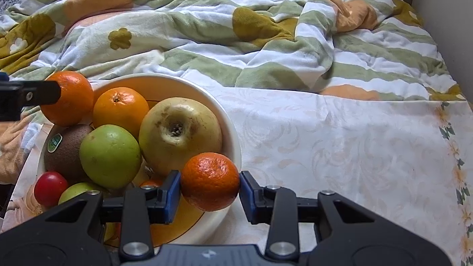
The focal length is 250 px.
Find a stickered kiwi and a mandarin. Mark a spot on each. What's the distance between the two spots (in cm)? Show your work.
Stickered kiwi: at (66, 146), depth: about 19.7 cm
Mandarin: at (210, 181), depth: about 12.4 cm
Offset in the image plane: about 12.8 cm
Depth offset = 19.7 - 12.4 = 7.3 cm
Distance = sqrt(offset in the image plane^2 + depth offset^2) = sqrt(12.8^2 + 7.3^2) = 14.7 cm
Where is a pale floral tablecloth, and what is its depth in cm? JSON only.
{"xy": [356, 152], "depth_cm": 23.1}
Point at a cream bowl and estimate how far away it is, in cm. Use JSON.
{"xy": [232, 132], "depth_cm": 21.5}
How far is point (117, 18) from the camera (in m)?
0.620
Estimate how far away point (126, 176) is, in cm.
18.6
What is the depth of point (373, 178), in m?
0.214
